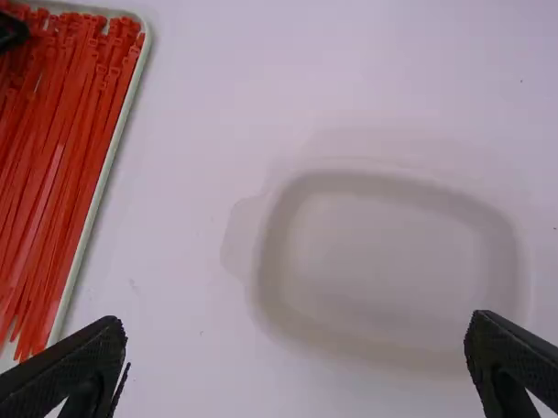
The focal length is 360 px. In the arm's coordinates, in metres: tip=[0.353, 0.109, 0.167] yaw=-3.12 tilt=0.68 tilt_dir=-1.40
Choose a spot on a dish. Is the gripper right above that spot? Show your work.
Dish: pixel (385, 254)
Spot straight below the gripper: (326, 298)
Gap right in the picture ≈ 0.048 m
Gap up in the picture ≈ 0.034 m
Picture right, in the arm's axes = (cos(yaw), sin(yaw)) = (cos(-3.12), sin(-3.12)) = (-1.000, -0.022)
Picture up, in the arm's axes = (-sin(yaw), cos(yaw)) = (0.022, -1.000)
Move = gap right × picture right + gap up × picture up = 0.048 × (-1.000, -0.022) + 0.034 × (0.022, -1.000) = (-0.047, -0.035) m
Goal = tip + move = (0.353, 0.109) + (-0.047, -0.035) = (0.306, 0.074) m
Length of the move = √((-0.047)² + (-0.035)²) = 0.059 m
Lined up (within 0.02 m)? 0.059 ≥ 0.02, so no
